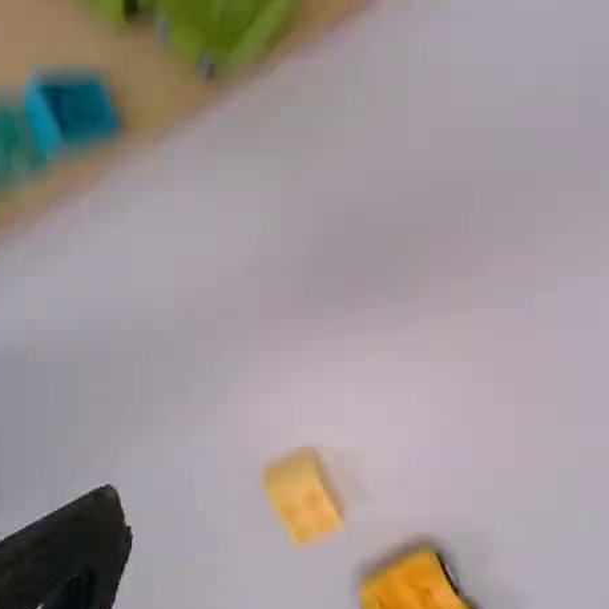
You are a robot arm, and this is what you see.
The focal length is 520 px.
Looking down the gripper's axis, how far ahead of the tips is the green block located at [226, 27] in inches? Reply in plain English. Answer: Looking down the gripper's axis, the fingertips are behind the green block located at [226, 27] by 8.9 inches.
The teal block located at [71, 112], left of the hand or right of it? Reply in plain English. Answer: Relative to the end effector, the teal block located at [71, 112] falls on the left.
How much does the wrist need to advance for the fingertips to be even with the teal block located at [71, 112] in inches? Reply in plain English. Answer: Measured along the approach axis, the fingertips are short of the teal block located at [71, 112] by 8.1 inches.
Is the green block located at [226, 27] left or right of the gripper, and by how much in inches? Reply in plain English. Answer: With respect to the gripper tips, the lateral displacement of the green block located at [226, 27] is 3.0 inches left.
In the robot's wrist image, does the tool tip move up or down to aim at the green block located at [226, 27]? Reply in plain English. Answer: To be aimed dead at the green block located at [226, 27], I should move in my camera view up.
